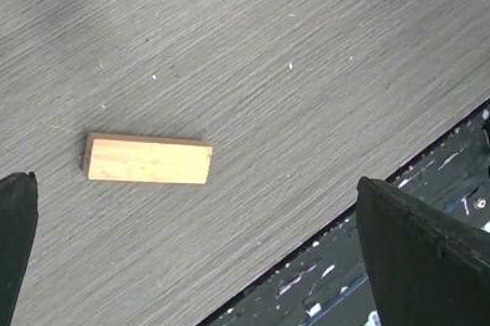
Question: If I'm looking through this camera, how far away is the pale orange block at (124, 158) in centimeters?
Answer: 31.2 centimetres

Question: Estimate the physical length of the pale orange block at (124, 158) from the picture. In centimeters, please.
Answer: 7.6 centimetres

Question: I'm about to grab the pale orange block at (124, 158). How wide is it in centimeters?
Answer: 2.6 centimetres

